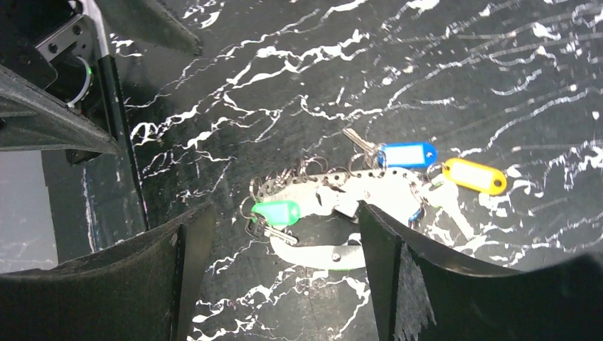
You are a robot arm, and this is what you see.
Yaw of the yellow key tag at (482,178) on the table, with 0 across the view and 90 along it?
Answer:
21°
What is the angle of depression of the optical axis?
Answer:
71°
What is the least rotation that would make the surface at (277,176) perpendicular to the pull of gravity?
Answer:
0°
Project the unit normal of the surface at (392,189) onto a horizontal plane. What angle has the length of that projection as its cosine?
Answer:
87°
